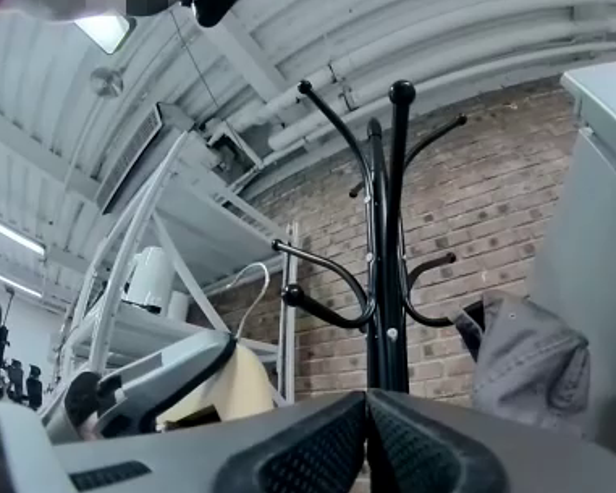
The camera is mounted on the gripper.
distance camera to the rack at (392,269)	27.2 centimetres
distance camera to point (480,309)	20.5 centimetres
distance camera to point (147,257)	79.5 centimetres
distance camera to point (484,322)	19.2 centimetres
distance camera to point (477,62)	83.2 centimetres
